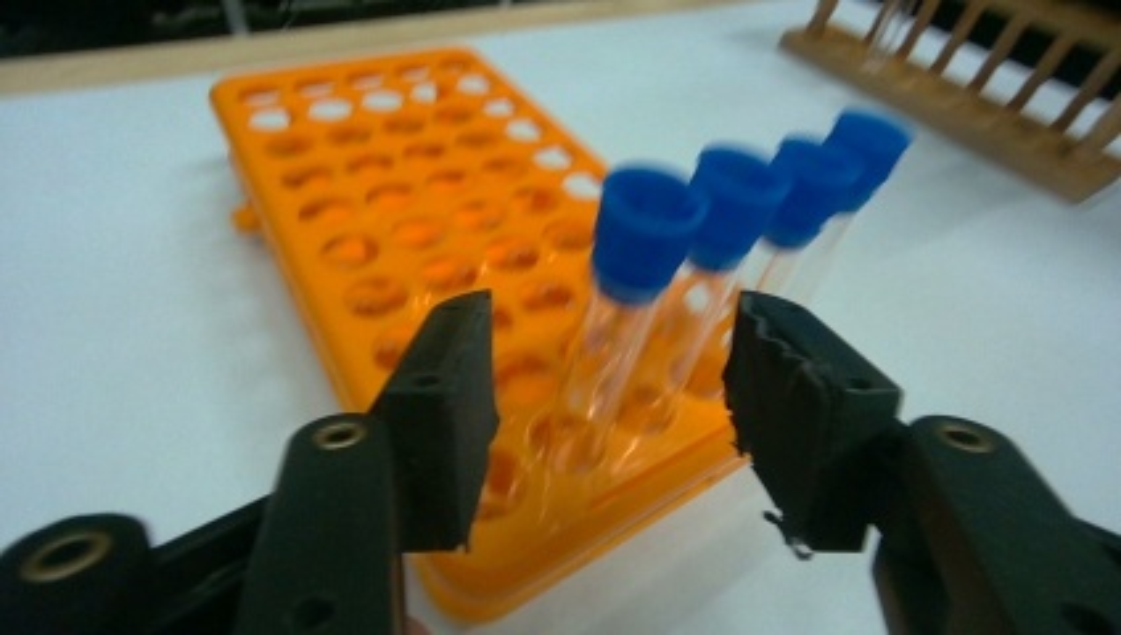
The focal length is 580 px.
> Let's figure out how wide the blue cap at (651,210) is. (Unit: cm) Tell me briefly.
In reality, the blue cap at (651,210) is 1.4 centimetres wide.
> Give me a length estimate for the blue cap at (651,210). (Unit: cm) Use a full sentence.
In the real world, the longest dimension of the blue cap at (651,210) is about 2.1 centimetres.
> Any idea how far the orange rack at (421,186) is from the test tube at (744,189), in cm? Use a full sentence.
The distance of the orange rack at (421,186) from the test tube at (744,189) is about 14.1 centimetres.
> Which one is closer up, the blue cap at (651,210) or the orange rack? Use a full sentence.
Comparing the blue cap at (651,210) with the orange rack, the nearer to the camera is the blue cap.
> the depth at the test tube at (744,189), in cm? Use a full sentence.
The test tube at (744,189) is at a depth of 9.6 centimetres.
